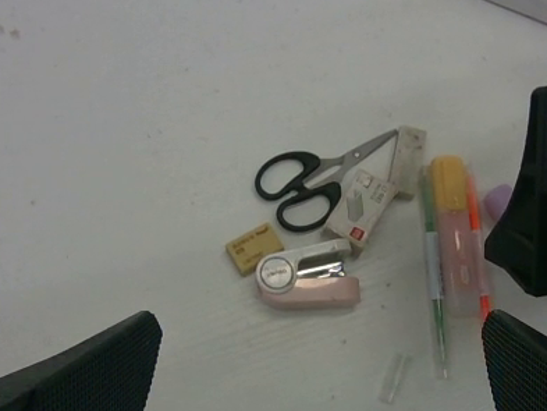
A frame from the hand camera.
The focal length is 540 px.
**How much left-right adjustment before the fingers are lined up with the small tan eraser at (256, 244)?**
0.047 m to the left

**my fingertips and the pen at (433, 254): how far apart?**
0.241 m

**Do you need to move left to be aligned with the pink stapler? Yes or no?**
yes

**Tell me the sideways distance I'd have to cover to line up with the black-handled scissors.**
0.013 m to the left

